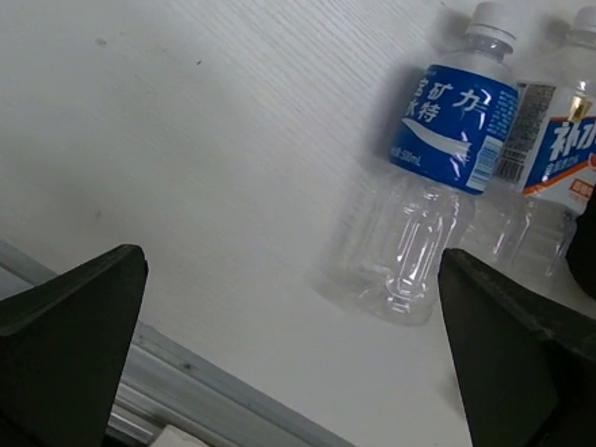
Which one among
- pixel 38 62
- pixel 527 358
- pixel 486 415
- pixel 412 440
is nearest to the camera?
pixel 527 358

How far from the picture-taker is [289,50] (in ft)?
1.088

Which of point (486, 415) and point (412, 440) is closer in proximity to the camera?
point (486, 415)

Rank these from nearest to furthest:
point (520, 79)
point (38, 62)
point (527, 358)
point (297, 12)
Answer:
point (527, 358) → point (38, 62) → point (297, 12) → point (520, 79)

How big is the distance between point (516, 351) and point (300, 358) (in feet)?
1.044

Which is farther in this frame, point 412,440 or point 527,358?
point 412,440

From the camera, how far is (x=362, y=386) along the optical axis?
42.1 centimetres

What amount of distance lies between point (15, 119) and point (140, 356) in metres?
0.175

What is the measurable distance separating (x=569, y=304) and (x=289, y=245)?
25.2 centimetres

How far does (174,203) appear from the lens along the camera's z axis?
34.4 centimetres

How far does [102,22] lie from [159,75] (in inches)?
1.68

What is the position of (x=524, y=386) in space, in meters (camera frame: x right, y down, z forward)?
(0.039, 0.028, 0.091)

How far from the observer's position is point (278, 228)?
0.366m

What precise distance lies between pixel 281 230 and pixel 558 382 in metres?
0.293

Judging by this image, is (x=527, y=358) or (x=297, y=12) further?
(x=297, y=12)

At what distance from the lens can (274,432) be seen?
0.419 m

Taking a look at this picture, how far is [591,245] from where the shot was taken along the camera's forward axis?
0.396 meters

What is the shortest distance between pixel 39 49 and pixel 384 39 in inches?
8.25

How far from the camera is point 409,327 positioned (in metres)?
0.414

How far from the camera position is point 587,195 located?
0.340 metres

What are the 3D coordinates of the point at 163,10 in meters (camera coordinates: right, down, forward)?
(-0.079, -0.126, 0.308)

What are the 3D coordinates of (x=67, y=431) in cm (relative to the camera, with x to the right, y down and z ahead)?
(-4.6, 4.1, 10.8)

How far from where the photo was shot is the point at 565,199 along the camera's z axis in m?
0.335
